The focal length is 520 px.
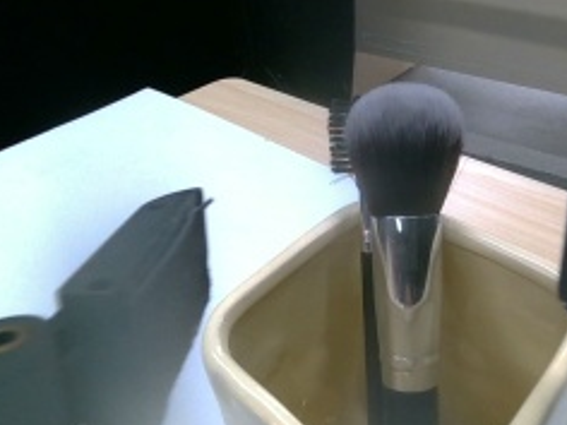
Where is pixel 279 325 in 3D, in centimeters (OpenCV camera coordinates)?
(-0.1, 3.4, 16.1)

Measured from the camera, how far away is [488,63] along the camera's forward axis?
138.8 centimetres

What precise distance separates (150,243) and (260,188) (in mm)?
302

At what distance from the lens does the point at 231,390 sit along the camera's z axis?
125 millimetres

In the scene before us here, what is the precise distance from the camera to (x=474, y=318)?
165 mm

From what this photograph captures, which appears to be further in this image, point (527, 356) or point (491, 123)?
point (491, 123)

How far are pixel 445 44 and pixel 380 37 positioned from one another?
233 millimetres

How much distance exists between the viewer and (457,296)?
16.5 cm

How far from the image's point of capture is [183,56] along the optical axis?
103.7cm

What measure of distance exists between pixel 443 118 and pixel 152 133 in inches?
14.73

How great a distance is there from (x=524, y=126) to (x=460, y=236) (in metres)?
1.46

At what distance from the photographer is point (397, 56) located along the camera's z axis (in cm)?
160.5

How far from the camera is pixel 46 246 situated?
0.36 m

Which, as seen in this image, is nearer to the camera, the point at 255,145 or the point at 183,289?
the point at 183,289

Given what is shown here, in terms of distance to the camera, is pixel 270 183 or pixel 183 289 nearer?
pixel 183 289

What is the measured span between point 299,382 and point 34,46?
2.700 ft

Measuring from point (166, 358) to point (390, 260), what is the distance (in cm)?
8.3

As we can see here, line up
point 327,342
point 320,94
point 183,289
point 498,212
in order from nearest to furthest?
point 183,289 → point 327,342 → point 498,212 → point 320,94

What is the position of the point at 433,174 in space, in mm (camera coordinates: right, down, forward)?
(41, -11, 140)

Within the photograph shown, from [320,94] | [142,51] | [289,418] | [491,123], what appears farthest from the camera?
[491,123]

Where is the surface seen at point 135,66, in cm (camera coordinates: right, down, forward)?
(-26.5, -26.7, 96.8)

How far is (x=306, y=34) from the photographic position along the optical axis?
120.2 cm

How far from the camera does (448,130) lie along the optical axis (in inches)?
5.45
